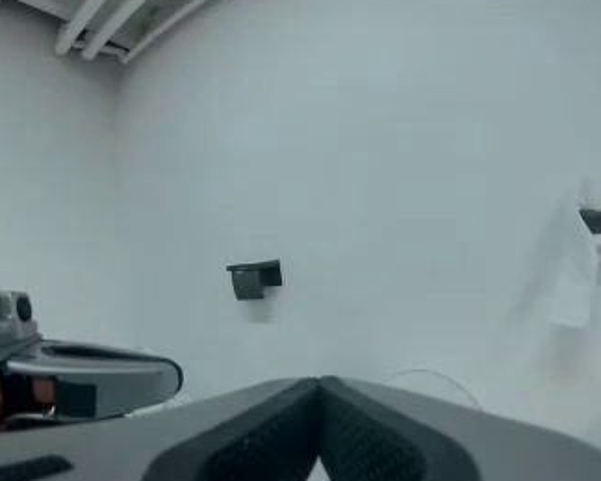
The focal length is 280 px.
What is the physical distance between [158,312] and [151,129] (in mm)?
1043

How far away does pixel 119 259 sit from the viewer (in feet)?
5.298

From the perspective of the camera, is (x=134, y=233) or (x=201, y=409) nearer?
(x=201, y=409)

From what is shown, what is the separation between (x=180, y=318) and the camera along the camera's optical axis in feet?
4.390

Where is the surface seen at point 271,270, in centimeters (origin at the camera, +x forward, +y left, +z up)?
(104.3, 10.8, -11.1)

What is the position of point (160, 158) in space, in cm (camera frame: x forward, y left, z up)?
(141.5, 76.4, 44.2)

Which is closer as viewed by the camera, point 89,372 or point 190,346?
point 89,372

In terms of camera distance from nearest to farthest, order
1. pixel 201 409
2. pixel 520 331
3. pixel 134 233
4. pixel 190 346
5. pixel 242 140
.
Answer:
pixel 201 409 → pixel 520 331 → pixel 242 140 → pixel 190 346 → pixel 134 233

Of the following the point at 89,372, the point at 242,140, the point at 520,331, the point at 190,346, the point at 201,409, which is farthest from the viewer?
the point at 190,346

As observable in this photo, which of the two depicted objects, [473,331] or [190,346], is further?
[190,346]

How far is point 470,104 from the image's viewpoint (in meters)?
0.736

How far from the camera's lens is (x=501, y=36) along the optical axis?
2.192 ft

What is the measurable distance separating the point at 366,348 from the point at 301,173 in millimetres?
662

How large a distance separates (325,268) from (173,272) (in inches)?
32.66

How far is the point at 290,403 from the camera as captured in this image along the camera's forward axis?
8.3cm

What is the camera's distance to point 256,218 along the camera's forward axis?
110.7 cm

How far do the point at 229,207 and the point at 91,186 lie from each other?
1.070 m

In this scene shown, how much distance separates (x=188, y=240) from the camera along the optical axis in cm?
130.1

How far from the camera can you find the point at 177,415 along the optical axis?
6.8 centimetres

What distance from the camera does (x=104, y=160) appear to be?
161.2 centimetres

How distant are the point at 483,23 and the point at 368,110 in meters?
0.516

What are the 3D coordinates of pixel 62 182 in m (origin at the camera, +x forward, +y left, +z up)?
(1.353, 1.393, 0.331)

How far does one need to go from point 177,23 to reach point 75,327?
1901 millimetres
